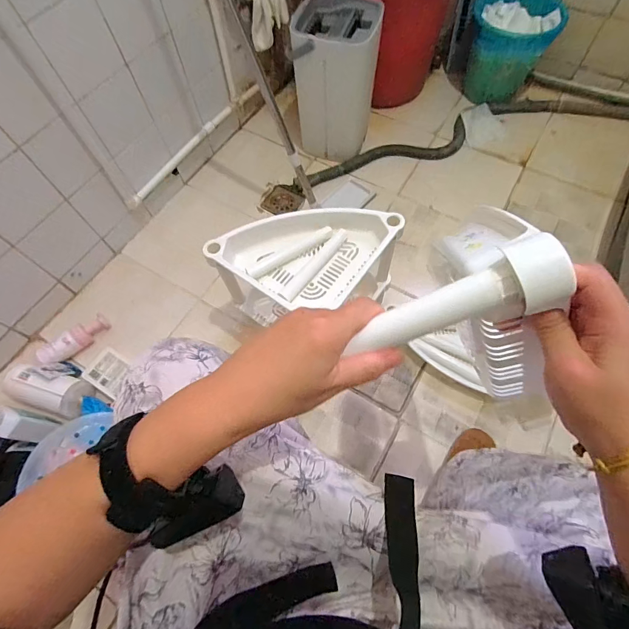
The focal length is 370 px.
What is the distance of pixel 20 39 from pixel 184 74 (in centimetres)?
42.4

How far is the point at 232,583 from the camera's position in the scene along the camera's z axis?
1.227 ft

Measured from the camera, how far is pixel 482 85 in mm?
1289

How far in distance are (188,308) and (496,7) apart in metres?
1.414

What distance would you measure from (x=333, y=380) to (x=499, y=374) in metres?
0.182

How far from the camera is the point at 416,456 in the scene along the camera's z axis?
0.833 metres

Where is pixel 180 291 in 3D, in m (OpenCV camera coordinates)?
(-0.375, -0.065, 1.047)

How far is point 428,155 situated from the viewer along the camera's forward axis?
124.8 centimetres

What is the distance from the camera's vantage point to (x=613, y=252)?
1.095 metres

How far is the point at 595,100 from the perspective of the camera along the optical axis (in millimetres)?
1339

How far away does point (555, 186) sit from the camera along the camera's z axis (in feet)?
3.924

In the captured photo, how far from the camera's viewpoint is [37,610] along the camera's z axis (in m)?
0.231

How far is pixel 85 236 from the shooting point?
39.42 inches

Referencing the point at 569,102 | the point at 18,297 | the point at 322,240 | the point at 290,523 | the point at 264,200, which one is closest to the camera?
the point at 290,523

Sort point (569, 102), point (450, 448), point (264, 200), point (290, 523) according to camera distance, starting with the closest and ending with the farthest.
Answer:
point (290, 523), point (450, 448), point (264, 200), point (569, 102)

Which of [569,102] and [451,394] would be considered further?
[569,102]

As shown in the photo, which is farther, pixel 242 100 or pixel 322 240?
pixel 242 100

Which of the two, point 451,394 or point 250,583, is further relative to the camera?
point 451,394

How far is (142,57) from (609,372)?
3.666 feet

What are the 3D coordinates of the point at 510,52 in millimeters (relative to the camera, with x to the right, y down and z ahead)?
(633, -843, 1172)

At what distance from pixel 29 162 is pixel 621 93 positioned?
73.80 inches

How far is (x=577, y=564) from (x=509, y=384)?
0.144 meters

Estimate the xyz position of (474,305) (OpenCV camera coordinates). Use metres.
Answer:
(0.105, -0.007, 0.245)
